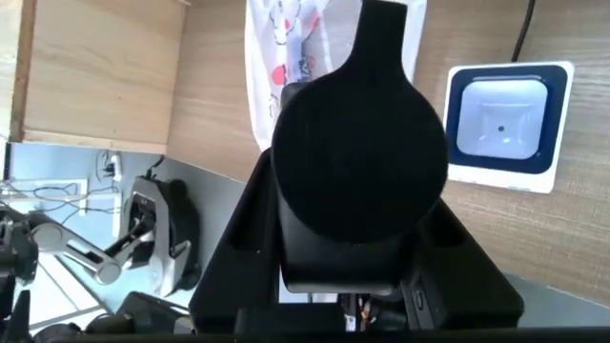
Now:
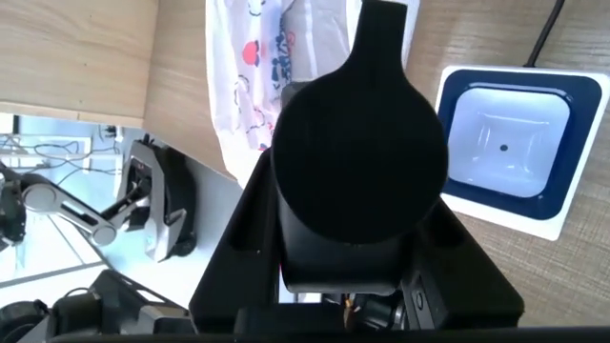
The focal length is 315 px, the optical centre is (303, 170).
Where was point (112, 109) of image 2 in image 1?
[141, 136]
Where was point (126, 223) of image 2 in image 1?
[129, 260]
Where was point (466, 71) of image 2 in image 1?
[466, 70]
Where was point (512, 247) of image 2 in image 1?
[518, 209]
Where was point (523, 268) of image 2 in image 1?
[529, 224]
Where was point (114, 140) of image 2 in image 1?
[112, 179]
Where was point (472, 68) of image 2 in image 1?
[470, 67]
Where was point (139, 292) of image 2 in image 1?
[172, 307]
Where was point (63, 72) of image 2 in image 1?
[101, 105]
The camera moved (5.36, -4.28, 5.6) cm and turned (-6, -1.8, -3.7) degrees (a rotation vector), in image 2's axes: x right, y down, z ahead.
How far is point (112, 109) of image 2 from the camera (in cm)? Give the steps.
Same point in image 1: (141, 136)
Lens distortion: small
With the camera's turn undone = (141, 136) rotated by (6, 1.8, 3.7) degrees = (154, 93)
Parallax in x = 154 - 112 = 42 px
Pixels from centre = 154 - 303 = -149 px
Depth = (focal length * move right - pixels from centre * move ahead) / parallax = (315 * 5.36 - (-149) * 5.6) / 42 = (1688.4 - (-834.4)) / 42 = 2522.8 / 42 = 60.1 cm
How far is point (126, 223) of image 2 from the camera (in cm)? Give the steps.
Same point in image 1: (129, 260)
Lens distortion: small
With the camera's turn undone = (129, 260) rotated by (6, 1.8, 3.7) degrees = (141, 214)
Parallax in x = 141 - 126 = 15 px
Pixels from centre = 141 - 303 = -162 px
Depth = (focal length * move right - pixels from centre * move ahead) / parallax = (315 * 5.36 - (-162) * 5.6) / 15 = (1688.4 - (-907.2)) / 15 = 2595.6 / 15 = 173.0 cm
